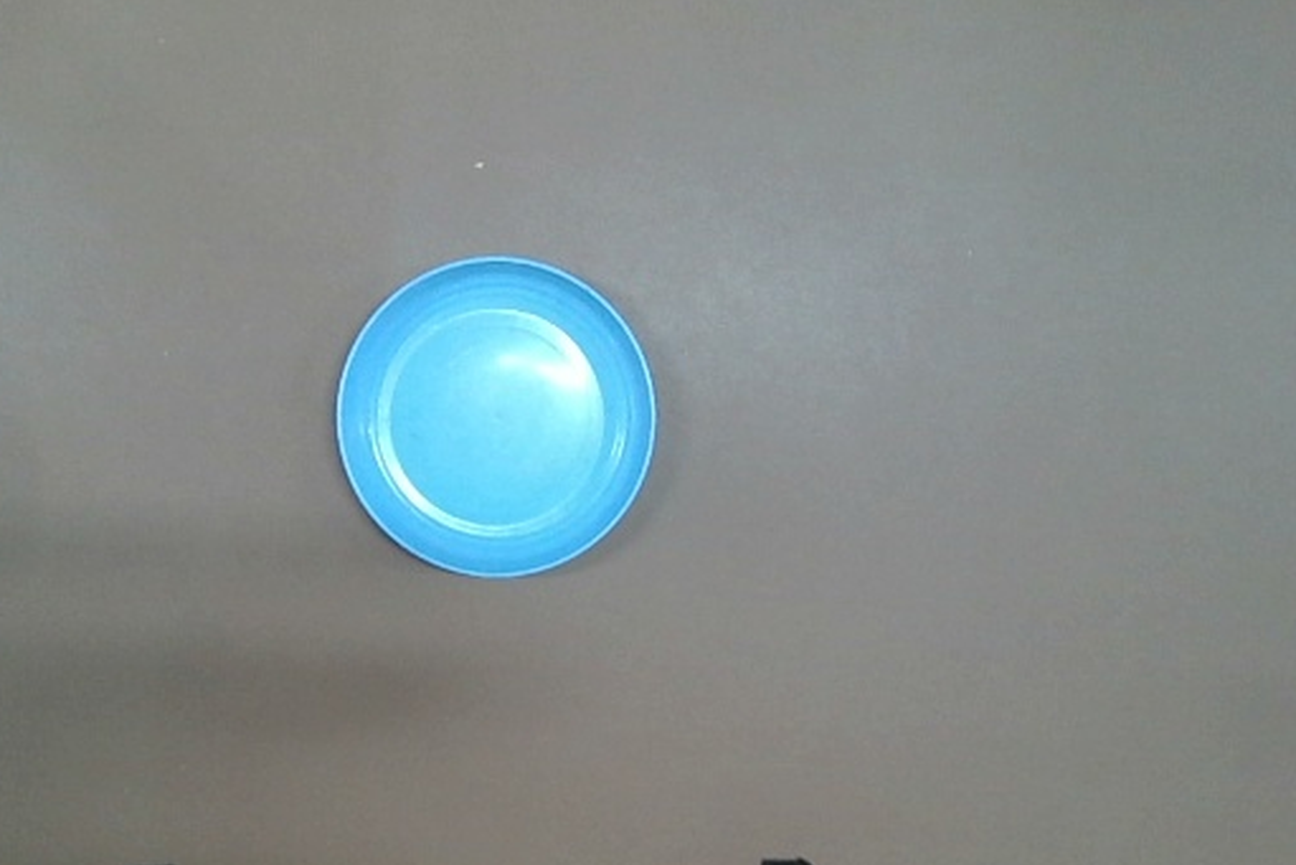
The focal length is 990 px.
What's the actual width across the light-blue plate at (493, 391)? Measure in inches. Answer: 7.8 inches
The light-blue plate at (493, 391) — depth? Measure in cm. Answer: 62.6 centimeters
